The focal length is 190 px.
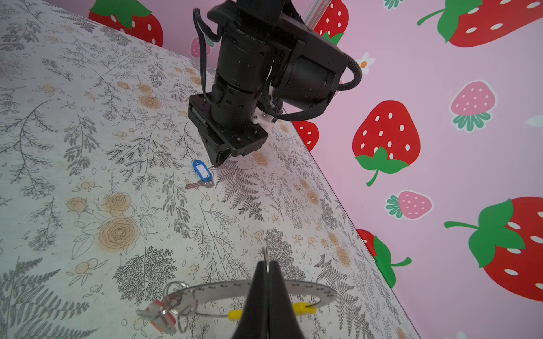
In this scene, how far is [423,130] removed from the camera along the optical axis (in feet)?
1.532

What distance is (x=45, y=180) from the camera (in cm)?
22.6

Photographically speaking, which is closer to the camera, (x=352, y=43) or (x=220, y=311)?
(x=220, y=311)

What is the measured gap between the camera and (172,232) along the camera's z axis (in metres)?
0.269

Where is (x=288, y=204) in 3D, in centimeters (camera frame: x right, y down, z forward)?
(4.8, 8.6, 44.2)

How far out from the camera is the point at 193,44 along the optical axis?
24.71 inches

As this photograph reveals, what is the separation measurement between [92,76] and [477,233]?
0.810 metres

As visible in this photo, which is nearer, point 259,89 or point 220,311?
point 259,89

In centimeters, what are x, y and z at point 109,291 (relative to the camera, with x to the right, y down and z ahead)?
(-16.8, 12.5, 20.1)

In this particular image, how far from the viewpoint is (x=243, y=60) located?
0.604ft

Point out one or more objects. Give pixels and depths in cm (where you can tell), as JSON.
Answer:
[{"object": "worktop", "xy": [88, 147], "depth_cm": 27.4}, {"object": "red-tagged key", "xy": [160, 318]}]

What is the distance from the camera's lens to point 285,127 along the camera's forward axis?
68.0 cm

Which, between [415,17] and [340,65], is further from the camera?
[415,17]

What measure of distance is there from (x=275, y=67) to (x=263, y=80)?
0.017m

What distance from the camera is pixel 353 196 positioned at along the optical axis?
58.4 centimetres

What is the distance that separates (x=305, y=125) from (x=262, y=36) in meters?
0.579

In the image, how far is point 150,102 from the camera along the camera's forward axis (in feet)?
1.287

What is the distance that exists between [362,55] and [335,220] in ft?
1.550
